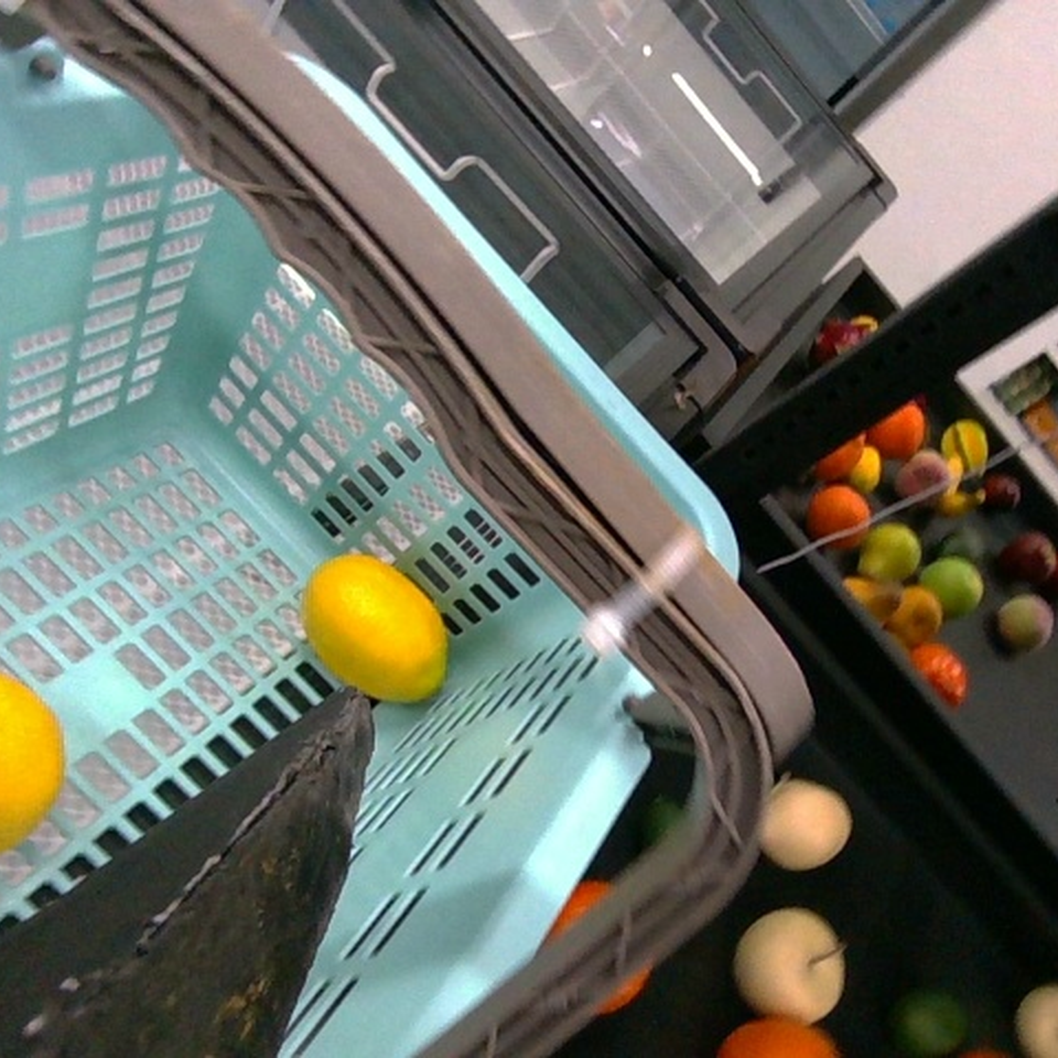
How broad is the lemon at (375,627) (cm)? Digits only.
5.7
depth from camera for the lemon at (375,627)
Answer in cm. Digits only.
41.2
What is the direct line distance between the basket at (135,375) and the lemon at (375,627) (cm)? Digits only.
16.3
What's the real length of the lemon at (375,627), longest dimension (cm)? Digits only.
8.1
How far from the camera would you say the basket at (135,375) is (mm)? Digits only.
409
